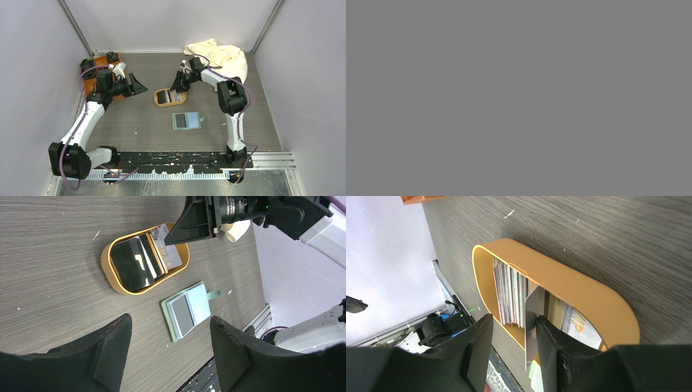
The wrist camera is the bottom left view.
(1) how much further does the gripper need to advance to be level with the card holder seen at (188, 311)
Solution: 0.166 m
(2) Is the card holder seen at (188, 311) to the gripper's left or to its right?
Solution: right
